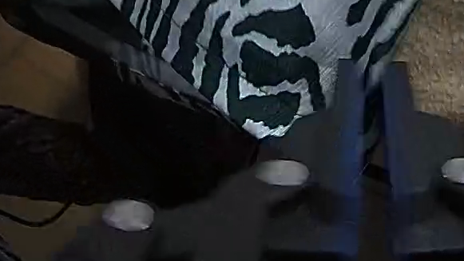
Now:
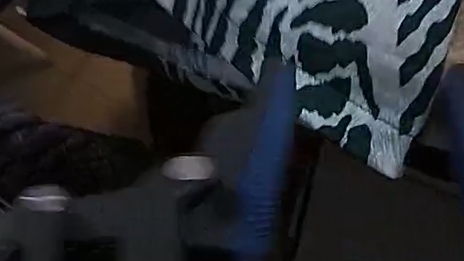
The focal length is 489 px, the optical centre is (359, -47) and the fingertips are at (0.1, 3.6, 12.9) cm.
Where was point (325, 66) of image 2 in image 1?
[271, 79]
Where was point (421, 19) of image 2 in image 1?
[369, 41]
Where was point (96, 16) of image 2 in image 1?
[52, 10]
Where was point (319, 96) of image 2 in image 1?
[265, 108]
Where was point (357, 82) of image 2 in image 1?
[308, 99]
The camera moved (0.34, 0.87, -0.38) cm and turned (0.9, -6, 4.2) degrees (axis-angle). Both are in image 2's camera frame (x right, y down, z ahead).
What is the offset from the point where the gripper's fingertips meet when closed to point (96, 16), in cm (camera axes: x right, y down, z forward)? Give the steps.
Same point in image 1: (52, 10)
Lens distortion: too large to triangulate
Depth ~ 20.3 cm
Right of the camera ~ -12.2 cm
Down from the camera ~ 2.9 cm
Offset = (right, down, depth) - fingertips = (-12.2, 2.9, 20.3) - (0.1, 3.6, 12.9) = (-12.3, -0.7, 7.4) cm
Would the fingertips close on that exact spot? no
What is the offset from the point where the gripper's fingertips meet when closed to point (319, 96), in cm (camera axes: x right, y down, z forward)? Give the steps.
Same point in image 1: (265, 108)
Lens distortion: too large to triangulate
Depth ~ 15.1 cm
Right of the camera ~ -1.2 cm
Down from the camera ~ 4.6 cm
Offset = (right, down, depth) - fingertips = (-1.2, 4.6, 15.1) - (0.1, 3.6, 12.9) = (-1.3, 1.0, 2.2) cm
Would the fingertips close on that exact spot? no
